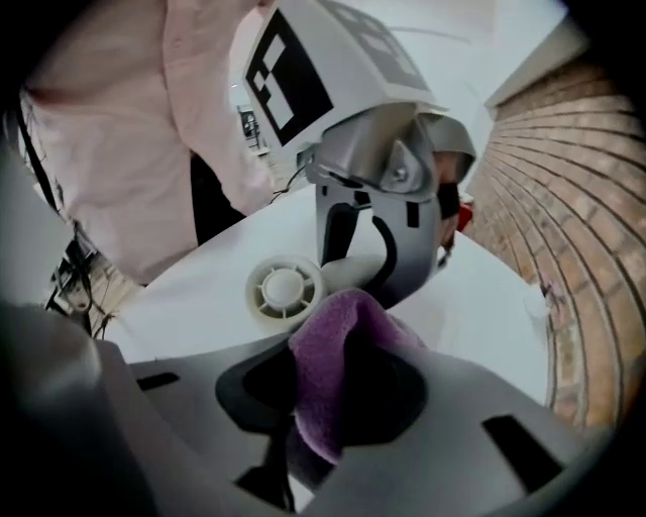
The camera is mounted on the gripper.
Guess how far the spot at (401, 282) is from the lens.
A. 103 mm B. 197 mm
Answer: A
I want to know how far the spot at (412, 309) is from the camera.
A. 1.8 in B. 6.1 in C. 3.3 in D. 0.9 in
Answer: B
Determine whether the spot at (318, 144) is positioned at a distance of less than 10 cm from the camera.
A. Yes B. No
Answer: A
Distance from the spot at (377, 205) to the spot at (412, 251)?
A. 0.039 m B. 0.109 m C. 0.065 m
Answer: A
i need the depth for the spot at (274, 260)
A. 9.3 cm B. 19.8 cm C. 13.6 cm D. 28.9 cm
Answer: C
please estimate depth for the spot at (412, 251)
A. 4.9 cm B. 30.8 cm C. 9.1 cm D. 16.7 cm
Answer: C
